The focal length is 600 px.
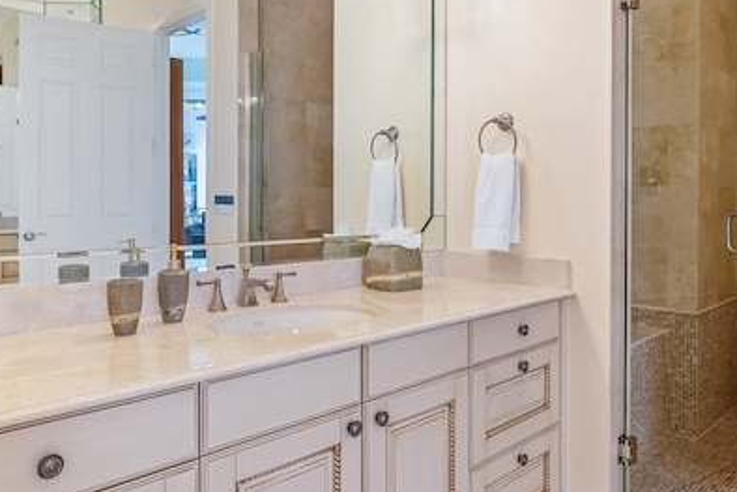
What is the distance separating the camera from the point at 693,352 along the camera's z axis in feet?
8.12

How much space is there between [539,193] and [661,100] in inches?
23.8

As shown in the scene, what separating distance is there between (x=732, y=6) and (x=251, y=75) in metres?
2.37

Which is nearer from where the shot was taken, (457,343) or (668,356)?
(457,343)

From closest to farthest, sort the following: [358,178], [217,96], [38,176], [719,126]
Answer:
[38,176] < [217,96] < [358,178] < [719,126]

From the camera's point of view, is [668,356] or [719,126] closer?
[668,356]

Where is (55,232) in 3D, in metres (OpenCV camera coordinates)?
(-0.76, -0.04, 1.48)

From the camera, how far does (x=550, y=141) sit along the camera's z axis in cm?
199

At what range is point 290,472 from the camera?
1.28 m

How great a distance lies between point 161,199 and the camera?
167cm

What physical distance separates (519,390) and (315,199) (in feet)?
3.00

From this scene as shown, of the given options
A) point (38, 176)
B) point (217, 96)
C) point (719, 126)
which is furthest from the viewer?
point (719, 126)

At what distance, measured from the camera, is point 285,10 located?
6.51ft

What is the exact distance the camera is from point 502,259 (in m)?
2.16

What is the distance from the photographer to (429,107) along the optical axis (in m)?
2.34

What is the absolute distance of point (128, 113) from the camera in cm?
159

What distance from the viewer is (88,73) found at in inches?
59.3

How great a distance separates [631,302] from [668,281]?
1.22 feet

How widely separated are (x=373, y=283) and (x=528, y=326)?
532 mm

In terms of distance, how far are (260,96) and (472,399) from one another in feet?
3.74

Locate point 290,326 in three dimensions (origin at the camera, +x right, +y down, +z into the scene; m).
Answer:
(-0.22, 0.22, 1.72)

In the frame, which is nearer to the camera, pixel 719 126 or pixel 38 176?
pixel 38 176

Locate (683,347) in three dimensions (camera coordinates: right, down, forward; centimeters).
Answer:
(127, 40, 238)
